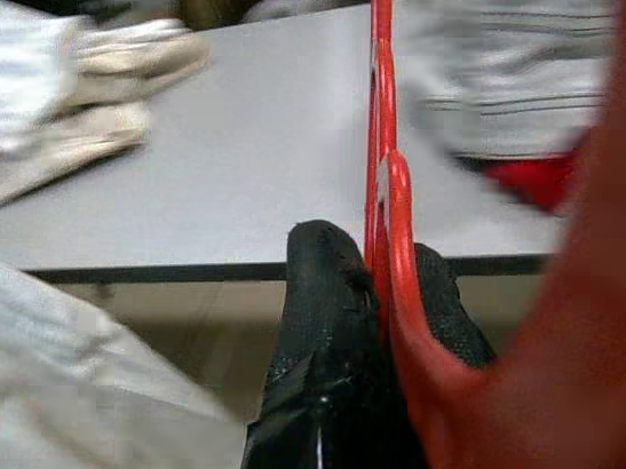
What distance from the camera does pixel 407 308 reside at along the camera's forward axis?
70mm

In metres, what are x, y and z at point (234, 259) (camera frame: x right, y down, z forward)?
(-0.052, 0.017, 0.314)

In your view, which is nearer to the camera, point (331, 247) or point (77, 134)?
point (331, 247)

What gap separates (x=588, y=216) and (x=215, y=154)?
1.307ft

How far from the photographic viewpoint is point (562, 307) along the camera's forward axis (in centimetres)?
6.5

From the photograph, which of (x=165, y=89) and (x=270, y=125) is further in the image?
(x=165, y=89)

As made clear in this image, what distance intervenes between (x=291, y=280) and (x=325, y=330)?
0.015 metres

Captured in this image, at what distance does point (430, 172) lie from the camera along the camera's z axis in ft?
1.120

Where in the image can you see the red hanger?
(383, 176)

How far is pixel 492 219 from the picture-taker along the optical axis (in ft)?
0.949

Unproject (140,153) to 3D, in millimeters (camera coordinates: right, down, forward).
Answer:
(-172, -80, 469)

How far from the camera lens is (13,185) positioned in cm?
43.6

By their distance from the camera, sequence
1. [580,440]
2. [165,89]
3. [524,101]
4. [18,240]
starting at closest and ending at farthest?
[580,440] < [524,101] < [18,240] < [165,89]

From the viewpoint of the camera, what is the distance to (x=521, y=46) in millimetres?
269

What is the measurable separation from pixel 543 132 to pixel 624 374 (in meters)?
0.247

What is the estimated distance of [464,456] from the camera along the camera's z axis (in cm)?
6.2

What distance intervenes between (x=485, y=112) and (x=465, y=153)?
33 millimetres

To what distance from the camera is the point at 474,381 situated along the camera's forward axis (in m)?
0.065
